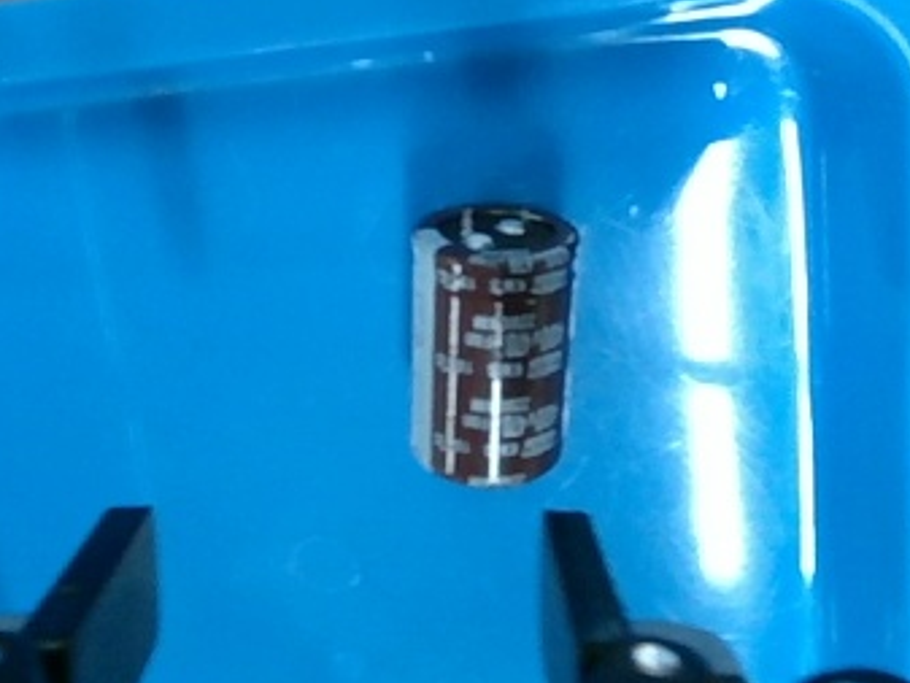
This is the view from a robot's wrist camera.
Please tell me how long the capacitor @ (492,346) is. Give it in metres. Format: JSON Answer: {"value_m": 0.051}
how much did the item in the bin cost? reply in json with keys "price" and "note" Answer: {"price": null, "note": "can't tell the price from the photo"}
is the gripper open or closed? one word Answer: open
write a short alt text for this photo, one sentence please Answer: a brown cylinder with pale markings sits in a shiny blue plastic bin, with two dark gripper fingers in front.
Please work out how wide the capacitor @ (492,346) is. Give it in metres. Format: JSON Answer: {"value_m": 0.028}
Guess how far the capacitor @ (492,346) is from the lens. Give it in metres. Format: JSON Answer: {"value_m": 0.182}
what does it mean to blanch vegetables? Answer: boil briefly, then chill in ice water
